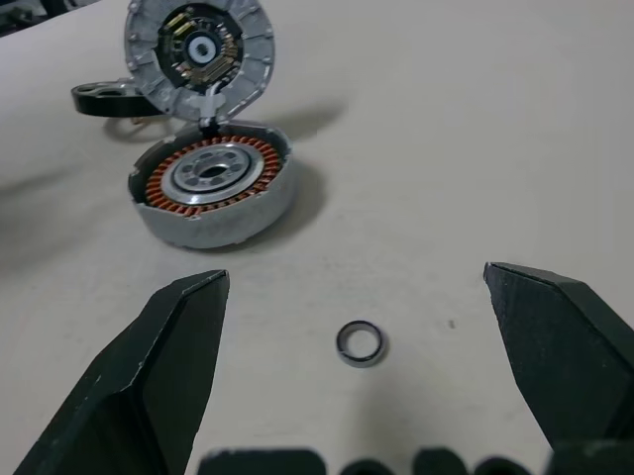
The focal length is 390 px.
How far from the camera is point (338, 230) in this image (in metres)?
0.207

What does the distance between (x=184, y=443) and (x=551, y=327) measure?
0.242 feet

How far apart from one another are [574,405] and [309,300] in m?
0.119

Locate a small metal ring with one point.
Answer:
[359, 342]

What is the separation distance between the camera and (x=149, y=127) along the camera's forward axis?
307mm

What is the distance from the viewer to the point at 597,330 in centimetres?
6.5

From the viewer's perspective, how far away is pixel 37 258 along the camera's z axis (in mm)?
217

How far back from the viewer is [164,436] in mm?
65

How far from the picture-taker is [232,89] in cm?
24.3

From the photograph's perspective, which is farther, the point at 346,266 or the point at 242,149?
the point at 242,149

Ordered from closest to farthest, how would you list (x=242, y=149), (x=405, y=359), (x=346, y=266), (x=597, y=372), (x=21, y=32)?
1. (x=597, y=372)
2. (x=405, y=359)
3. (x=346, y=266)
4. (x=242, y=149)
5. (x=21, y=32)

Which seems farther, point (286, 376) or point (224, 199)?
point (224, 199)

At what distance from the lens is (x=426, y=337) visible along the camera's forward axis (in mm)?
158

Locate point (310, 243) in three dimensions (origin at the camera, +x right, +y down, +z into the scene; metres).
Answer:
(-0.001, 0.003, 0.202)

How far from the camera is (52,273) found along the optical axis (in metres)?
0.207

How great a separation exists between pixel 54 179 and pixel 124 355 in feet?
0.871

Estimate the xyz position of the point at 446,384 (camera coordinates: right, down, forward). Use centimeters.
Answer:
(4.9, 5.4, 14.5)
